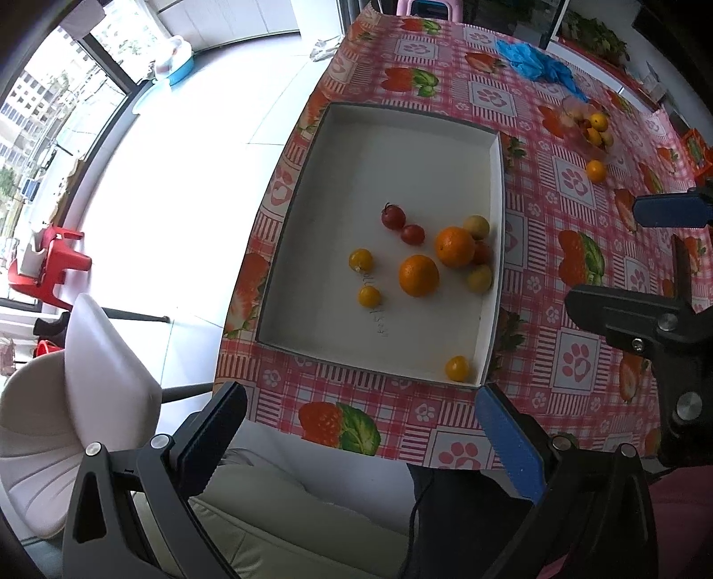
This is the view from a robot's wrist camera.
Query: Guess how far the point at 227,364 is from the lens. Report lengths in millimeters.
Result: roughly 249 mm
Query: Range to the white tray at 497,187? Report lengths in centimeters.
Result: roughly 25.5 cm
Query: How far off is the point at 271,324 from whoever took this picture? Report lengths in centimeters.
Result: roughly 26.3 cm
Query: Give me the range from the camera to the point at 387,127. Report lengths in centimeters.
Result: roughly 29.6 cm
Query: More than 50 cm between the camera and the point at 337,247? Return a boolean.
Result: false
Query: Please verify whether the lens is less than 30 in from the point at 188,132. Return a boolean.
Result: false
